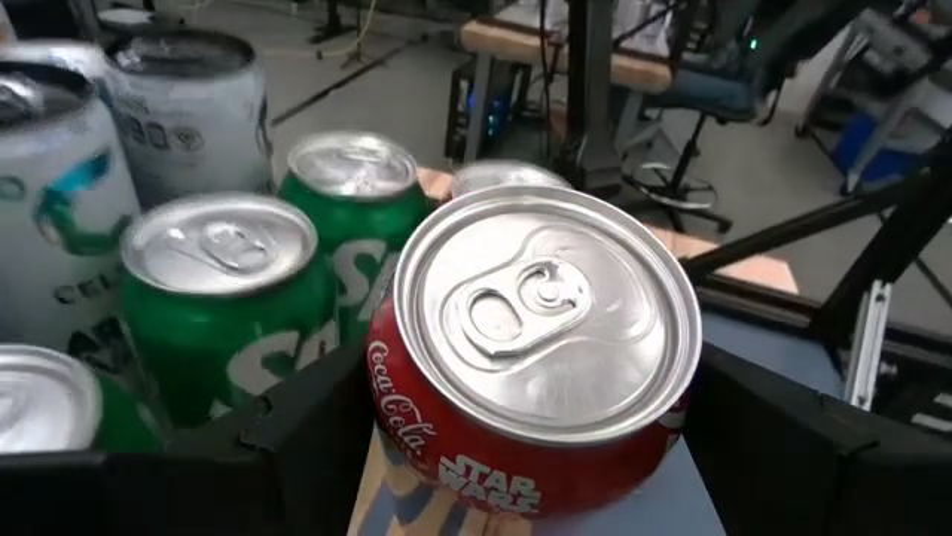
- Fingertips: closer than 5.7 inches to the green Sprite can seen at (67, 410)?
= yes
